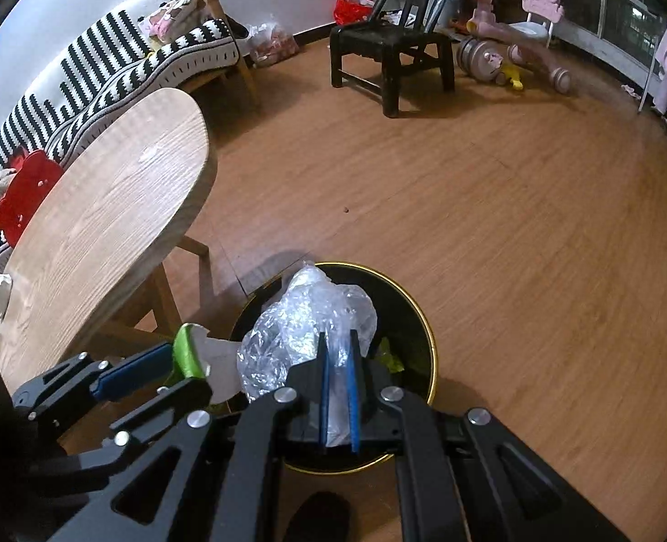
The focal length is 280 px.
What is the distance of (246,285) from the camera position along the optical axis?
0.663m

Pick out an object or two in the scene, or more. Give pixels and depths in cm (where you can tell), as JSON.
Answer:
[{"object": "wooden oval table", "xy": [103, 216], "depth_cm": 19.9}, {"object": "carton", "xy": [188, 350], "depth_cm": 12.2}, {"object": "red stool", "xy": [25, 194]}, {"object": "striped sofa", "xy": [123, 53]}, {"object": "black chair", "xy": [391, 43], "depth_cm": 65.2}, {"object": "crumpled clear plastic bag", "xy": [303, 320]}]

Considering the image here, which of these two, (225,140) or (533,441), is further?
(225,140)

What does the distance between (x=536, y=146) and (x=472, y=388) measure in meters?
0.818

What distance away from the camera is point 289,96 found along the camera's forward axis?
1081mm

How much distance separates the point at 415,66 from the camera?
0.771m

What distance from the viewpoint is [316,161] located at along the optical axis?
81.6 centimetres

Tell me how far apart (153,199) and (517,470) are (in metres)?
0.258

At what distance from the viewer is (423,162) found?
0.731 metres

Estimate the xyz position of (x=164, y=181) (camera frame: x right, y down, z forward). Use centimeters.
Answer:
(-13.9, -7.4, 19.0)

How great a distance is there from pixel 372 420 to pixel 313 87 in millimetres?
1352

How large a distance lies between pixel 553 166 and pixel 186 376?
3.353 ft

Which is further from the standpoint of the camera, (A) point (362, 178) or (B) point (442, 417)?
(A) point (362, 178)

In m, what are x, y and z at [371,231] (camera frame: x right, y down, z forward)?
(0.092, -0.094, 0.658)

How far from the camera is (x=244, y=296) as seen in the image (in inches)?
25.60

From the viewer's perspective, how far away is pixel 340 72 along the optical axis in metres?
0.969

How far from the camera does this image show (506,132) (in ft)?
2.436
